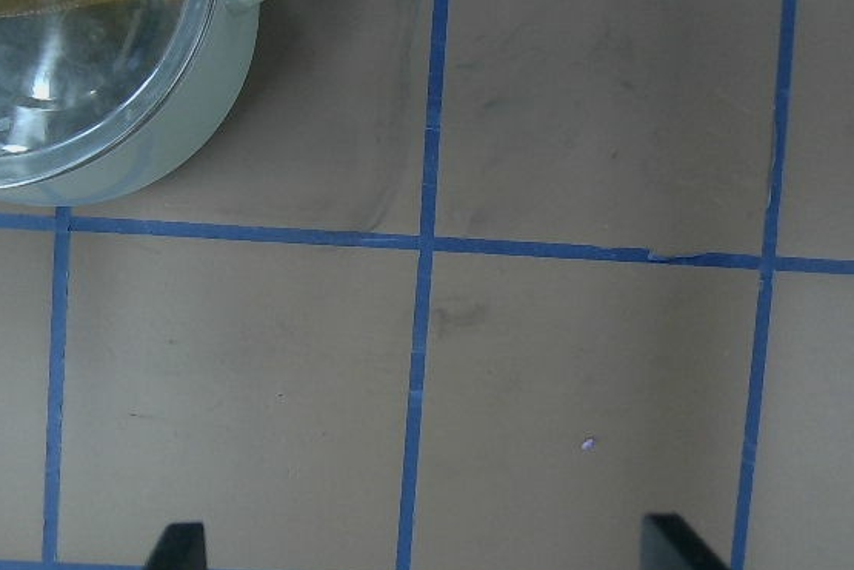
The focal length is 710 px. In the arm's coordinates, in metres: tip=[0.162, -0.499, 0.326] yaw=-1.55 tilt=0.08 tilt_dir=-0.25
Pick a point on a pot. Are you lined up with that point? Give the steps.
Pot: at (59, 93)
Spot straight below the gripper: (374, 350)
Error right in the image: about -0.188 m
Error up in the image: about 0.162 m
Image right, in the arm's axes = (cos(yaw), sin(yaw)) = (cos(-1.55), sin(-1.55)) = (0.021, -1.000)
Image up, in the arm's axes = (-sin(yaw), cos(yaw)) = (1.000, 0.021)
Move = error right * image right + error up * image up = -0.188 * (0.021, -1.000) + 0.162 * (1.000, 0.021) = (0.158, 0.191) m
New position = tip + move = (0.162, -0.499) + (0.158, 0.191) = (0.320, -0.308) m
Length of the move = sqrt(0.158^2 + 0.191^2) = 0.248 m
Lined up (within 0.02 m)? 0.248 >= 0.02, so no
